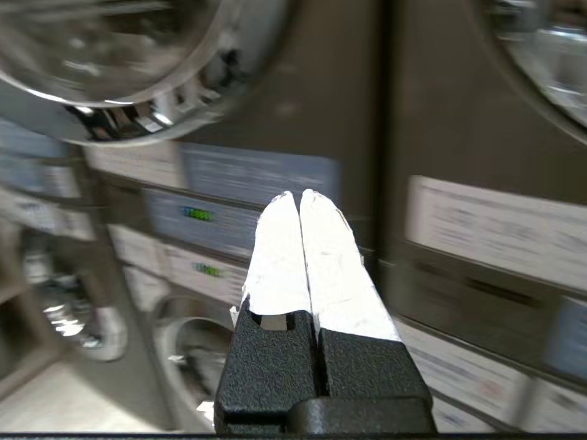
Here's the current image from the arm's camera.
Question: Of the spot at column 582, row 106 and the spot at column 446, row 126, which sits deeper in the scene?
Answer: the spot at column 446, row 126

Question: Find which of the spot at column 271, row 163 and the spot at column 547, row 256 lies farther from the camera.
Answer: the spot at column 271, row 163

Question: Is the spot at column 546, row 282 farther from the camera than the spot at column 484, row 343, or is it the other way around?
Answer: the spot at column 484, row 343

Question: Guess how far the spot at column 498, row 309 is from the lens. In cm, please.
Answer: 47.6 centimeters

